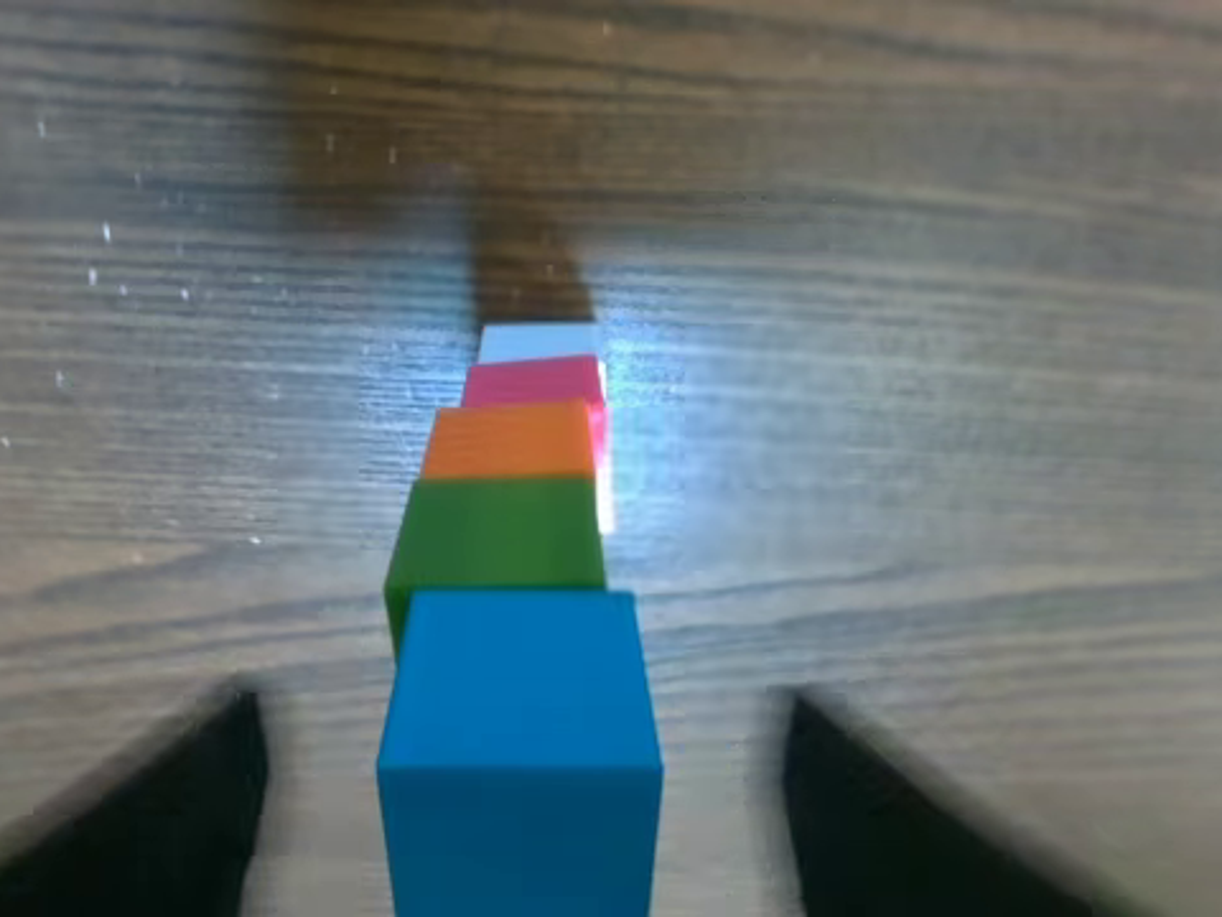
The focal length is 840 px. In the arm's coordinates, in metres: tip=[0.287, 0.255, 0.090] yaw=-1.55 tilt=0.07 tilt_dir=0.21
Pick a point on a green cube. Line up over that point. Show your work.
Green cube: pixel (497, 533)
Spot straight below the gripper: (533, 403)
Offset right in the image ~ -0.004 m
Offset up in the image ~ 0.018 m (measured parallel to the ground, though from here the point appears below the landing spot)
Image right, in the arm's axes = (cos(yaw), sin(yaw)) = (cos(-1.55), sin(-1.55)) = (0.021, -1.000)
Image up, in the arm's axes = (-sin(yaw), cos(yaw)) = (1.000, 0.021)
Move = offset right * image right + offset up * image up = -0.004 * (0.021, -1.000) + 0.018 * (1.000, 0.021) = (0.018, 0.004) m
New position = tip + move = (0.287, 0.255) + (0.018, 0.004) = (0.305, 0.259) m
Distance to move = sqrt(0.018**2 + 0.004**2) = 0.018 m
Lined up before moving (within 0.02 m)? 0.018 < 0.02, so yes
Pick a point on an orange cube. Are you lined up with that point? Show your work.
Orange cube: pixel (518, 441)
Spot straight below the gripper: (533, 403)
Offset right in the image ~ -0.002 m
Offset up in the image ~ 0.021 m (measured parallel to the ground, though from here the point appears below the landing spot)
Image right, in the arm's axes = (cos(yaw), sin(yaw)) = (cos(-1.55), sin(-1.55)) = (0.021, -1.000)
Image up, in the arm's axes = (-sin(yaw), cos(yaw)) = (1.000, 0.021)
Move = offset right * image right + offset up * image up = -0.002 * (0.021, -1.000) + 0.021 * (1.000, 0.021) = (0.021, 0.002) m
New position = tip + move = (0.287, 0.255) + (0.021, 0.002) = (0.308, 0.257) m
Distance to move = sqrt(0.021**2 + 0.002**2) = 0.021 m
Lined up (within 0.02 m)? 0.021 >= 0.02, so no
